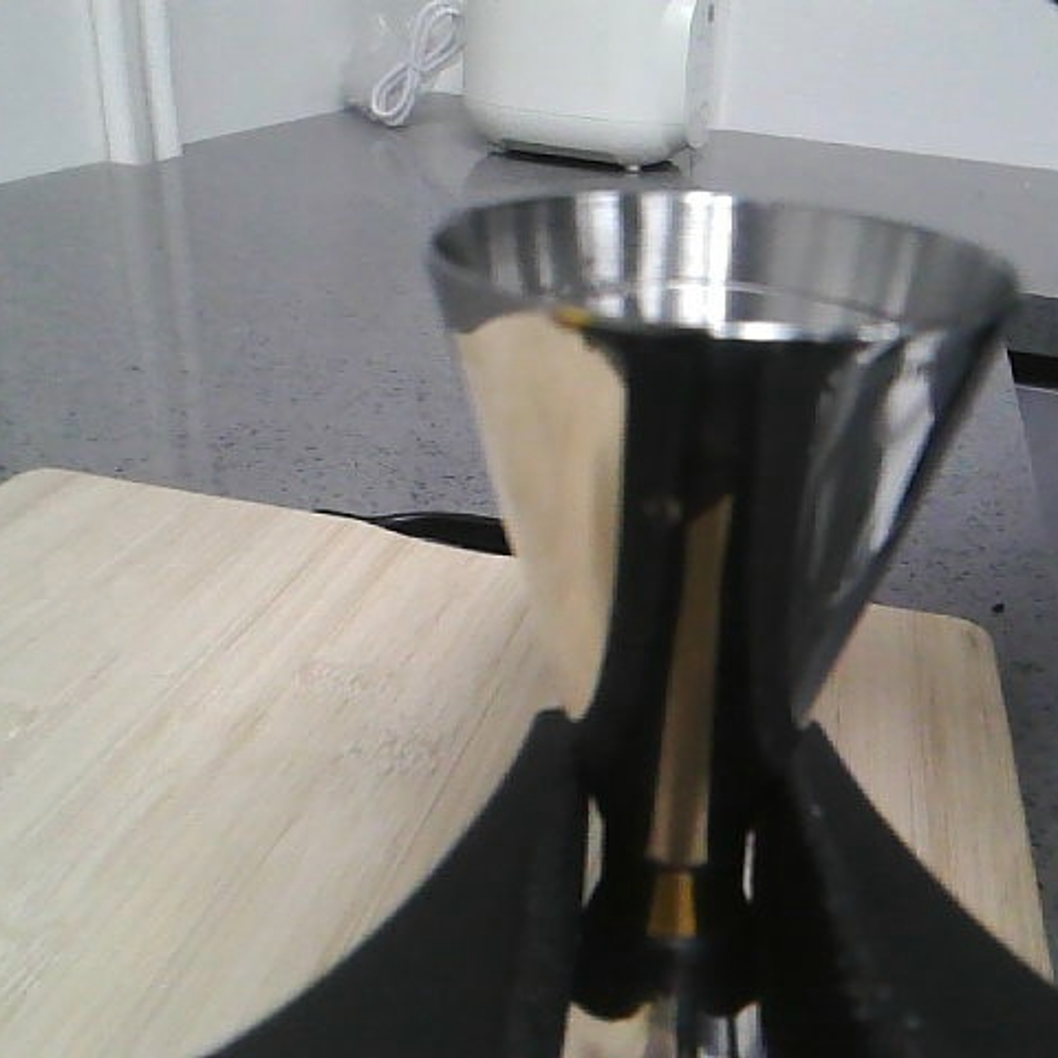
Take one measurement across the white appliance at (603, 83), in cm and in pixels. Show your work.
Real size ≈ 21.1 cm
Endpoints: (466, 83), (710, 83)
Size in pixels = 710 − 466 = 244 px
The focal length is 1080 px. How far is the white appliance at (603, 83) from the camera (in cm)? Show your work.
Depth = focal length × real size ÷ size in pixels = 1080 × 21.1 ÷ 244 = 93.4 cm
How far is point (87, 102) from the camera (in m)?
0.757
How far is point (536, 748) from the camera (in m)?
0.097
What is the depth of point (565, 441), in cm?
7.5
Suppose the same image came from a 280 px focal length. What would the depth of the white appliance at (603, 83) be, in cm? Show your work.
Depth = focal length × real size ÷ size in pixels = 280 × 21.1 ÷ 244 = 24.2 cm
